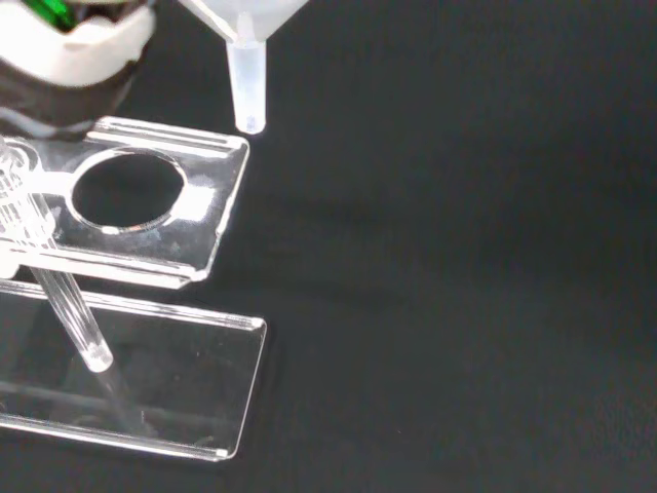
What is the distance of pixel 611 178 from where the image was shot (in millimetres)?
531

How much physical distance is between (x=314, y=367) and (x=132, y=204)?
0.644 ft

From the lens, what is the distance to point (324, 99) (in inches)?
22.52

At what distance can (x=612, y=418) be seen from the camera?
40.5 centimetres

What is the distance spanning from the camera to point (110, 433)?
382 mm

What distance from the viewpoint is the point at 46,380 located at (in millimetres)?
399

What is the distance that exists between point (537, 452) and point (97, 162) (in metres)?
0.304

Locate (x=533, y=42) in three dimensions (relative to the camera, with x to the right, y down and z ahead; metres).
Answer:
(0.203, -0.207, 0.636)

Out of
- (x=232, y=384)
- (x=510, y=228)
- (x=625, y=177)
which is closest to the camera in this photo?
(x=232, y=384)

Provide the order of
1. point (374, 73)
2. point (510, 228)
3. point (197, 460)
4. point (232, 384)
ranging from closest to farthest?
point (197, 460), point (232, 384), point (510, 228), point (374, 73)

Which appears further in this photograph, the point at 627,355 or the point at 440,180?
the point at 440,180

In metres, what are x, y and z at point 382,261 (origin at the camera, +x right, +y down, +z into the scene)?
(0.038, 0.010, 0.468)

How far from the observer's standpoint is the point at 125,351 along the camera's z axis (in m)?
0.413

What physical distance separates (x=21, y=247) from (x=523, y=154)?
42.1cm

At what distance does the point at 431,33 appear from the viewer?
637 mm

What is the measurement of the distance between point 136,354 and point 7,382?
0.078 metres

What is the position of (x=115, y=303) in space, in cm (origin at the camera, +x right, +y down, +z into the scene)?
(-14.9, 3.8, 43.4)

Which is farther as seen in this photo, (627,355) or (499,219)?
(499,219)

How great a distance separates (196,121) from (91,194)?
11.1 cm

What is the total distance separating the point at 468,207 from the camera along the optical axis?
1.652ft

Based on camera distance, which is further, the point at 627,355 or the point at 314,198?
the point at 314,198

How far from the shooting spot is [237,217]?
0.487 meters

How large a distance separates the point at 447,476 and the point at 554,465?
67 millimetres
